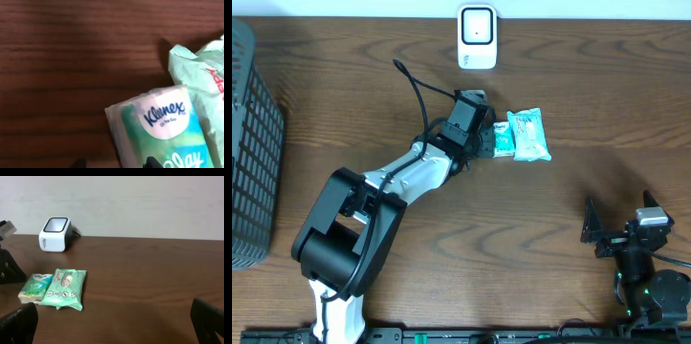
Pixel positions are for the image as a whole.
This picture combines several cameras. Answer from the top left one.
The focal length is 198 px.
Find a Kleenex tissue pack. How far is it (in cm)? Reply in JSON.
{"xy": [167, 140], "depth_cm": 10.7}
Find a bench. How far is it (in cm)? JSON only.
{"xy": [9, 80], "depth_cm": 11.8}
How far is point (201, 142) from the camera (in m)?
0.12
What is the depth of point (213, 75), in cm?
12.3
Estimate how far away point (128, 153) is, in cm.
11.1
